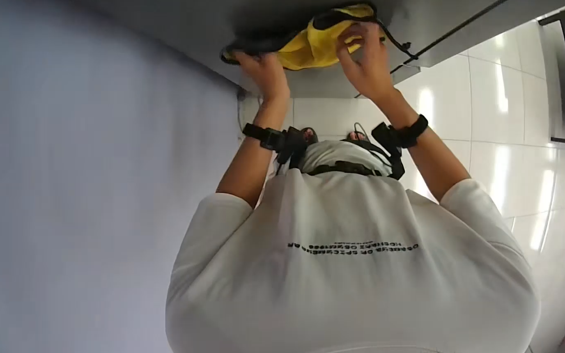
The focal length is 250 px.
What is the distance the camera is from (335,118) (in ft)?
5.232

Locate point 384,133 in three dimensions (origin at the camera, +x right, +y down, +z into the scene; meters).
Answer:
(0.176, -0.074, 0.408)

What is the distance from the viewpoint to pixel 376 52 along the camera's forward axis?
1.039 ft

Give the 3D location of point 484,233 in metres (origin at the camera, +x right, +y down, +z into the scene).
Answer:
(0.254, 0.077, 0.239)

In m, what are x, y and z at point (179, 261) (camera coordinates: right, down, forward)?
(-0.133, 0.108, 0.290)

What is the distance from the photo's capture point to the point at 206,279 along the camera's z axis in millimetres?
247

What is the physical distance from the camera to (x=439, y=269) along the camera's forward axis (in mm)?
203

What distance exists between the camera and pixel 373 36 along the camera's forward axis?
30.1 cm

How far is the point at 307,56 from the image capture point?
410 millimetres

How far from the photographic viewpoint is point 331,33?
13.45 inches

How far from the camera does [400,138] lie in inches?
15.17

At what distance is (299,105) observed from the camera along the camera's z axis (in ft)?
4.906
